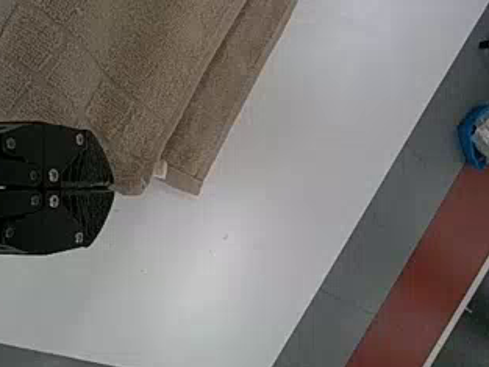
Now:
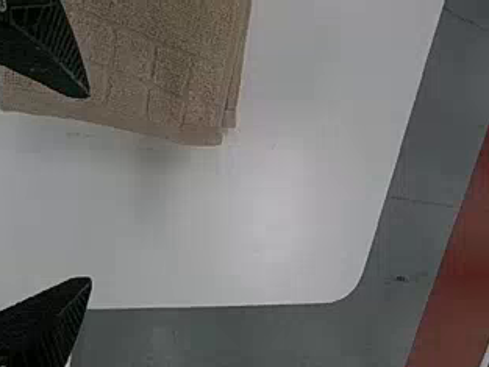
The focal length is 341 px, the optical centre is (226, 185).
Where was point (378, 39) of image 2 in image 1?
[338, 176]
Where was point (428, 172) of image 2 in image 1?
[357, 275]
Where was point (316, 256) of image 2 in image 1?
[235, 346]
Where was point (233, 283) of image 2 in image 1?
[153, 354]
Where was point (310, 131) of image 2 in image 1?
[262, 235]
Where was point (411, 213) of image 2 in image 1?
[333, 309]
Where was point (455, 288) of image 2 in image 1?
out of view
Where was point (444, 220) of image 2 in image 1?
[360, 324]
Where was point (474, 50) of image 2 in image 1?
[417, 182]
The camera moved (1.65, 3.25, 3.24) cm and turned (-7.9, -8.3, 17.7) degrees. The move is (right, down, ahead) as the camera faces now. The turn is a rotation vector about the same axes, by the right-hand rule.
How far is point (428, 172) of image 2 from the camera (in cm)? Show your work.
Match in image 1: (357, 275)
Lens distortion: small
With the camera's turn undone = (357, 275) rotated by (7.9, 8.3, -17.7) degrees = (429, 178)
Parallax in y = 178 - 172 = 6 px, too small to triangulate
Depth by eye ≈ 163.4 cm
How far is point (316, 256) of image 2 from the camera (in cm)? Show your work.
Match in image 1: (235, 346)
Lens distortion: small
With the camera's turn undone = (235, 346) rotated by (7.9, 8.3, -17.7) degrees = (323, 278)
Parallax in y = 278 - 256 = 22 px
Pixels from centre = 278 - 185 = 93 px
Depth = (focal length × move down - pixels from centre × move ahead) / parallax = (341 × 3.25 - 93 × 3.24) / 22 = (1108.25 - 301.32) / 22 = 806.93 / 22 = 36.7 cm
